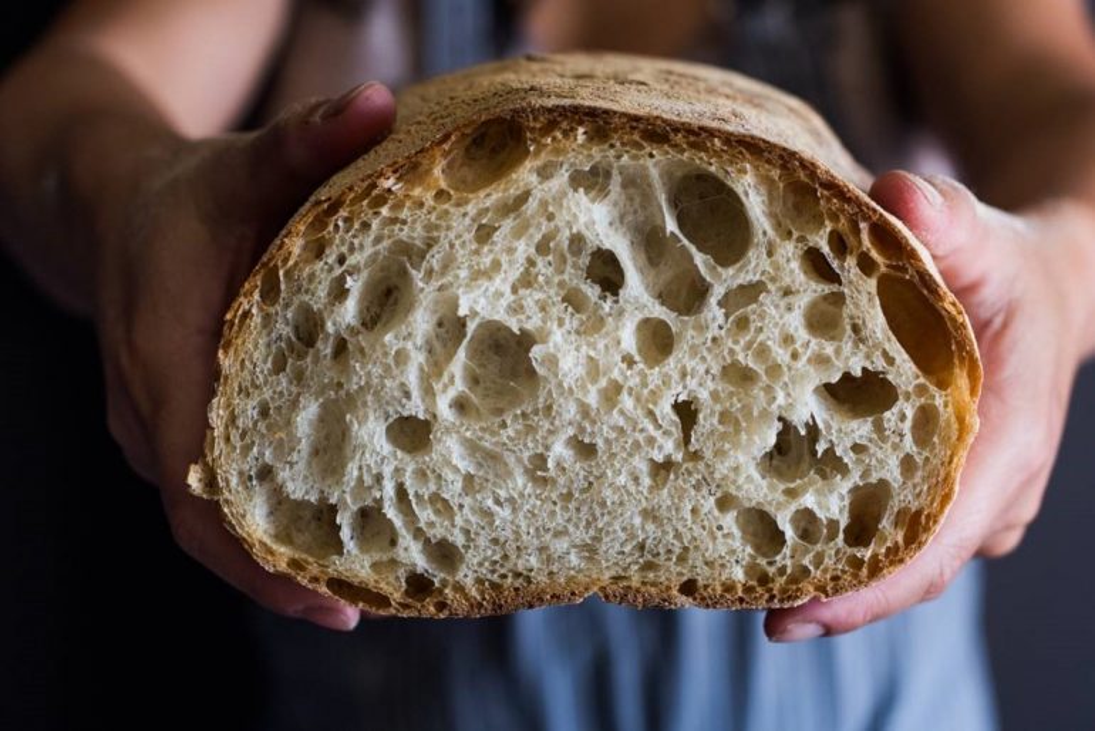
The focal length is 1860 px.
Query: What depth would a depth sensor at the camera report for the bread loaf located at 593,356?
Result: 35.8 cm
